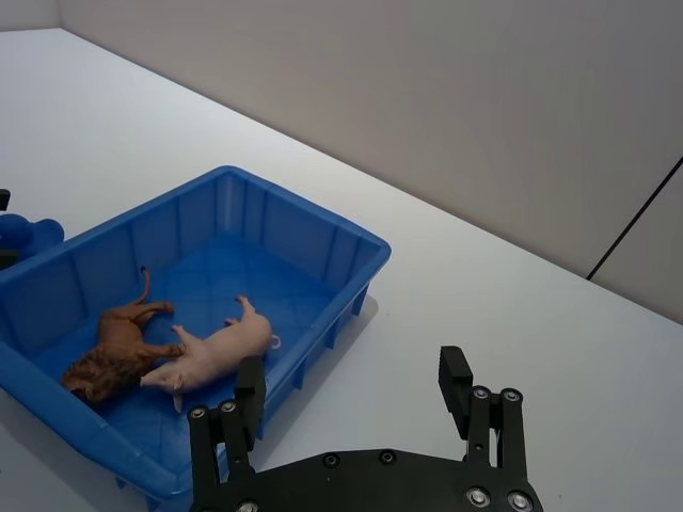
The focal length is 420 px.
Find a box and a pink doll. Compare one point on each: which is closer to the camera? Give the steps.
Box: pixel (311, 219), depth ≈ 36.8 cm
Pink doll: pixel (219, 355), depth ≈ 28.8 cm
Comparison: 28.8 < 36.8
Closer to the camera: pink doll
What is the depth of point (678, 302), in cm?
47.0
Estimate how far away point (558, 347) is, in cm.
40.5
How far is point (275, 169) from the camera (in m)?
0.55
